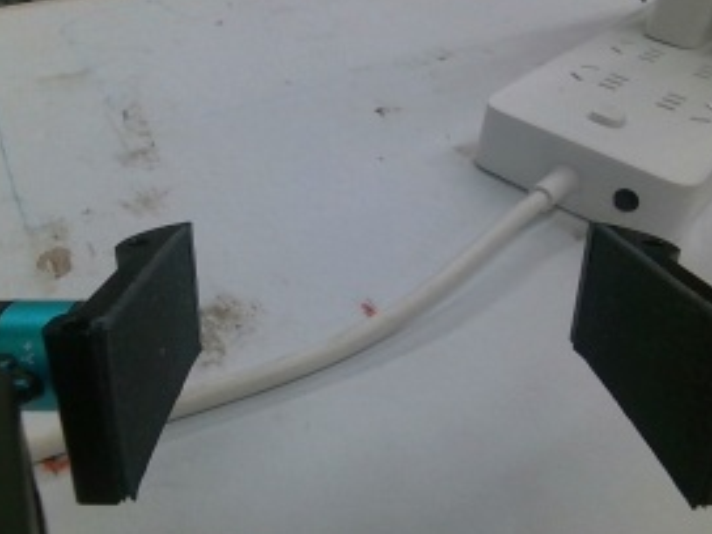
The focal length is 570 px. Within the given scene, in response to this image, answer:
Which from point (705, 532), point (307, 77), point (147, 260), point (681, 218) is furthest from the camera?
point (307, 77)

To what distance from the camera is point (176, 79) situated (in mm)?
307

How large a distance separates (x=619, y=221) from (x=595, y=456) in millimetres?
97

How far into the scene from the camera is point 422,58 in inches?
13.15

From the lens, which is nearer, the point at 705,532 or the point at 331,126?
the point at 705,532

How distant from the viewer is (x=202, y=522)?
0.139 metres

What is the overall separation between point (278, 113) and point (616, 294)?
21.8 centimetres

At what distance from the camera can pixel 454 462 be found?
153mm

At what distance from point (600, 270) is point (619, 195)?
0.121 m

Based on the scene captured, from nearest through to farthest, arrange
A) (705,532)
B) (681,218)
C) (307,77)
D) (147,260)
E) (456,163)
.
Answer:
1. (147,260)
2. (705,532)
3. (681,218)
4. (456,163)
5. (307,77)

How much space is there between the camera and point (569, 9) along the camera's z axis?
1.313 ft

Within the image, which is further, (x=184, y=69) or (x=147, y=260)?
(x=184, y=69)

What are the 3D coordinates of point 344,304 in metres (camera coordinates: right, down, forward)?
(-0.004, 0.013, 0.191)

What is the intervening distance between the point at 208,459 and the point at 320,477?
1.20 inches

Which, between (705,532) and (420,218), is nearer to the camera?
(705,532)

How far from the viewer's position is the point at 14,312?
3.14 inches

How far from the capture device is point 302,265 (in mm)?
205

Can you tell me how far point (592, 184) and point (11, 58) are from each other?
323 millimetres

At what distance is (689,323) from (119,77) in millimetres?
311

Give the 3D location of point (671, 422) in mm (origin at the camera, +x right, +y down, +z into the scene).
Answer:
(46, 23, 85)

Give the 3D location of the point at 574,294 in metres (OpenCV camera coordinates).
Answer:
(0.075, 0.009, 0.199)

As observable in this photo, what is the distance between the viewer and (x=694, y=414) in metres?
0.080

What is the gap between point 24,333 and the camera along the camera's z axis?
7.7 centimetres
